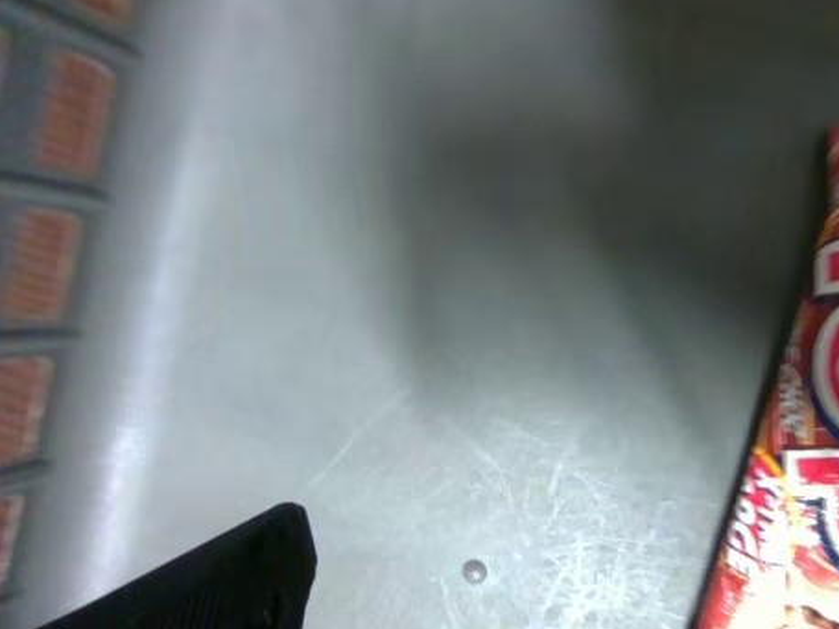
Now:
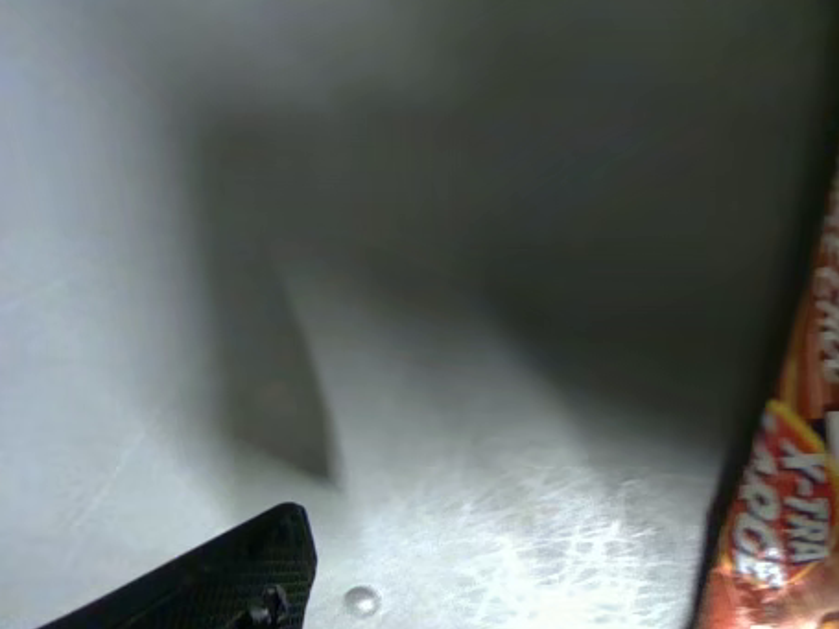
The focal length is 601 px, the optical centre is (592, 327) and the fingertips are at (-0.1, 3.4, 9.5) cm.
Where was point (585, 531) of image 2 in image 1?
[633, 535]
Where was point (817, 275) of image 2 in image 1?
[781, 368]
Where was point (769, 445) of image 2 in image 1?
[750, 473]
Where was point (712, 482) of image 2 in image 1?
[721, 506]
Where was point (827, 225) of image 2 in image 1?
[788, 341]
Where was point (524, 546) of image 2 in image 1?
[589, 542]
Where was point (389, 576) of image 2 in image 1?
[496, 554]
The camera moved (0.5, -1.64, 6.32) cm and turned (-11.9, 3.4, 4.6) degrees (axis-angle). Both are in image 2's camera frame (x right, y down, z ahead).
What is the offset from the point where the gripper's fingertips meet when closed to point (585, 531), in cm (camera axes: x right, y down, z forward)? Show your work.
Same point in image 1: (633, 535)
Lens distortion: small
Without the rotation = (633, 535) rotated by (11.9, -3.4, -4.6) degrees = (607, 400)
Shift in y = 400 − 531 = -131 px
Pixels from centre = 400 − 327 = 73 px
Depth = (focal length × move down − pixels from centre × move ahead) ÷ shift = (601 × (-1.64) − 73 × 6.32) ÷ (-131) = (-985.64 − 461.36) ÷ (-131) = -1447 ÷ (-131) = 11.0 cm
Right of the camera = (x − centre x) × depth ÷ focal length = (585 − 592) × 11.0 ÷ 601 = -0.1 cm
Down from the camera = (y − centre y) × depth ÷ focal length = (531 − 327) × 11.0 ÷ 601 = 3.7 cm
From the fingertips = (right, down, depth) − fingertips = (-0.1, 3.7, 11.0) − (-0.1, 3.4, 9.5) = (0.0, 0.3, 1.5) cm
Between the fingers? maybe
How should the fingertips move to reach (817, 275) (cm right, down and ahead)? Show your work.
Same point in image 1: (781, 368)
Lens distortion: small
Without the rotation = (781, 368) rotated by (11.9, -3.4, -4.6) degrees = (742, 229)
Shift in x = 742 − 817 = -75 px
Pixels from centre = 742 − 592 = 150 px
Depth = (focal length × move right − pixels from centre × move ahead) ÷ shift = (601 × 0.5 − 150 × 6.32) ÷ (-75) = (300.5 − 948) ÷ (-75) = -647.5 ÷ (-75) = 8.6 cm
Right of the camera = (x − centre x) × depth ÷ focal length = (817 − 592) × 8.6 ÷ 601 = 3.2 cm
Down from the camera = (y − centre y) × depth ÷ focal length = (275 − 327) × 8.6 ÷ 601 = -0.7 cm
From the fingertips = (right, down, depth) − fingertips = (3.2, -0.7, 8.6) − (-0.1, 3.4, 9.5) = (3.3, -4.1, -0.9) cm
Between the fingers? no
